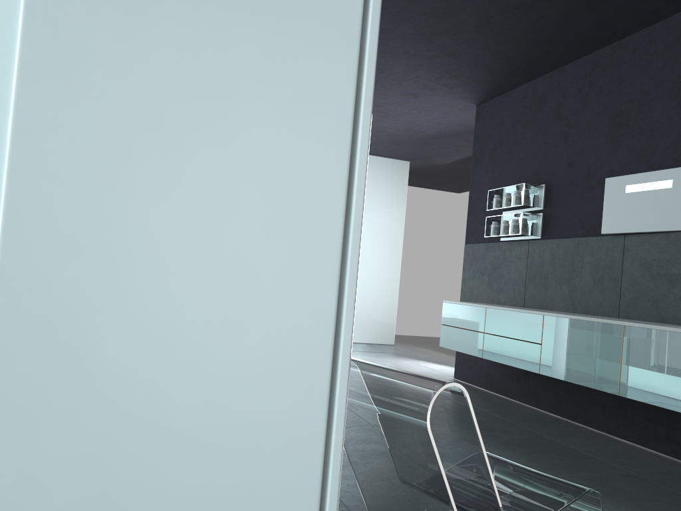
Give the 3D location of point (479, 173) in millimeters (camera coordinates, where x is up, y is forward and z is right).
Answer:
(1277, 7980, 1877)

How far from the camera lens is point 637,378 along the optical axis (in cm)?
429

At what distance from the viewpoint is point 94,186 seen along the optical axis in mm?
632

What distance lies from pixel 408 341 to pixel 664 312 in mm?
8495

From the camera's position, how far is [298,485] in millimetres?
708

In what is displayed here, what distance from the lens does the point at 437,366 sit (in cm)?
921

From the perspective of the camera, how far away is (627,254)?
5.41 metres

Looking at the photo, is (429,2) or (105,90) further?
(429,2)

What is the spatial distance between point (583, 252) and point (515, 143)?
193 cm

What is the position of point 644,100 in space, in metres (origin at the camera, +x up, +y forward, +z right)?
(1.54, 5.41, 2.79)

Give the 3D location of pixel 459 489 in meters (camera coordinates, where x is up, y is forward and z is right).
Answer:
(-0.93, 2.49, 0.50)

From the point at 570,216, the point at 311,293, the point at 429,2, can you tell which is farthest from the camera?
the point at 570,216

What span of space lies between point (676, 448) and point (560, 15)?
3873 millimetres

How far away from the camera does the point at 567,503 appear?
2.63 metres

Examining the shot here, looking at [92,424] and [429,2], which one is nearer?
[92,424]

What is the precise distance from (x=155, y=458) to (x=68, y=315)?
183 mm

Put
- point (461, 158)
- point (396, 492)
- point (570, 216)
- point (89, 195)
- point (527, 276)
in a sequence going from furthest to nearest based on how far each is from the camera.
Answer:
point (461, 158) > point (527, 276) > point (570, 216) > point (396, 492) > point (89, 195)

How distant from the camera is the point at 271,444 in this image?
0.70 meters

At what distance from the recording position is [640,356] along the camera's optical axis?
14.1 ft

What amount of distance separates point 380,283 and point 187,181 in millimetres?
11293

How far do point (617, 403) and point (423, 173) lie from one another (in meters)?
8.68

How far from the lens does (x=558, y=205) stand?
21.0ft

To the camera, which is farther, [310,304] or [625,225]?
[625,225]
